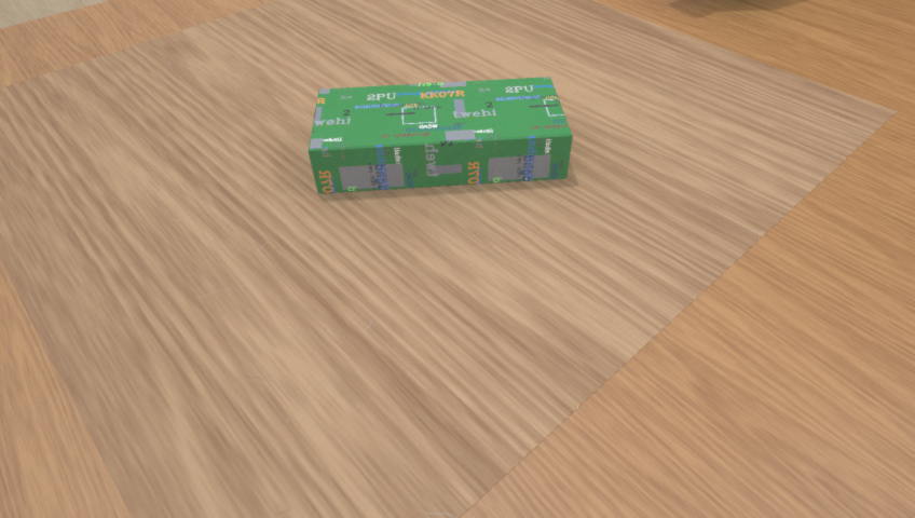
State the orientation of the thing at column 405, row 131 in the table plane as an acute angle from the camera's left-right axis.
4°

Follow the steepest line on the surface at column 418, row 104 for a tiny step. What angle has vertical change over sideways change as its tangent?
0°

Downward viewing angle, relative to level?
45°

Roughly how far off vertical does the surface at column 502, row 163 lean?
0°

